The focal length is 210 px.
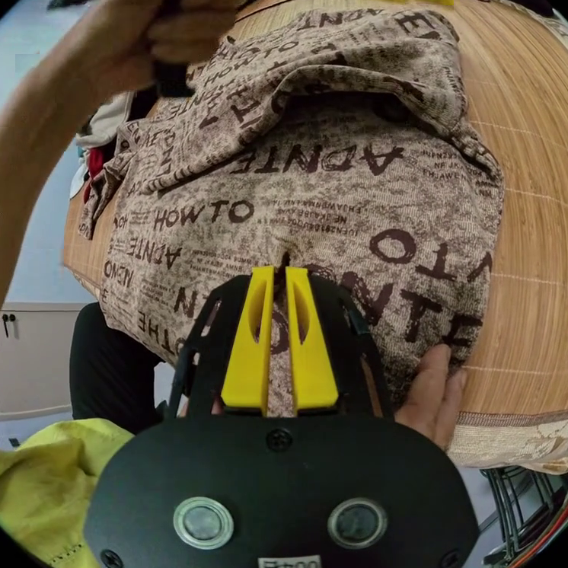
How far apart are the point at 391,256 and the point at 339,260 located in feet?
0.14

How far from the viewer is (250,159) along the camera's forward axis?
0.22m

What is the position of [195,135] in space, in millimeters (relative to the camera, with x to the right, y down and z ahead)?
(-133, -222, 257)

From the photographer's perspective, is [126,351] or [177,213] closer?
[177,213]

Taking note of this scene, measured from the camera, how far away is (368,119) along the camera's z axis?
0.16 meters

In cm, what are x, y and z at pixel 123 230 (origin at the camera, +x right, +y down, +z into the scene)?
(-34.0, -11.2, 36.5)

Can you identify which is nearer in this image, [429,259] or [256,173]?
[429,259]

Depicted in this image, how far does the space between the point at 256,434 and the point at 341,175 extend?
0.618 ft

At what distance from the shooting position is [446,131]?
0.11m

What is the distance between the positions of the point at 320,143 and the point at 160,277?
0.27m

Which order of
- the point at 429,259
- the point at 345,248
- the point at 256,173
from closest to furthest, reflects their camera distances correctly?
the point at 429,259
the point at 345,248
the point at 256,173

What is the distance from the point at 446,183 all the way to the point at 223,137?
10.38 inches

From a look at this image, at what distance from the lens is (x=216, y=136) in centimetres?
24.1

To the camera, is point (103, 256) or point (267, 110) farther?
point (103, 256)

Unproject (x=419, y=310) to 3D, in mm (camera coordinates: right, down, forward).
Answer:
(96, 19, 134)

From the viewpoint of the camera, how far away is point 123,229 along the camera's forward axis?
367 millimetres

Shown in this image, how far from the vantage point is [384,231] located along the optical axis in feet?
0.49

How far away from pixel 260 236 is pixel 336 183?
8.8cm

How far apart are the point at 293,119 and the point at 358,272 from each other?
18.3 cm

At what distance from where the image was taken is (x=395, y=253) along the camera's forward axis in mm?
146

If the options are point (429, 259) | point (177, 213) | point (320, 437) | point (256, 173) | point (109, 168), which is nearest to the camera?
point (320, 437)

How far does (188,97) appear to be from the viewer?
303mm

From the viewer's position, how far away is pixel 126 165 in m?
0.36
